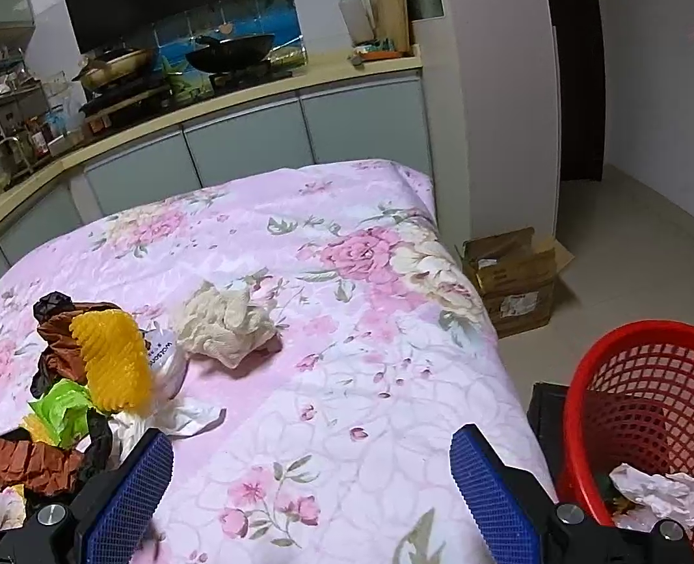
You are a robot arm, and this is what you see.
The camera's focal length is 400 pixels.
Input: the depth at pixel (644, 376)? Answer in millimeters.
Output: 250 mm
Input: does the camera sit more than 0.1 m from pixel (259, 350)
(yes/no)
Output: yes
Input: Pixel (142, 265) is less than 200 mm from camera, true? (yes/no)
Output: no
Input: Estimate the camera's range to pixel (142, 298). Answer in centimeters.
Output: 34.8 cm
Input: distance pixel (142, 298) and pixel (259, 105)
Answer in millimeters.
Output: 922 mm
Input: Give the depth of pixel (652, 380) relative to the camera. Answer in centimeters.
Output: 24.9 cm
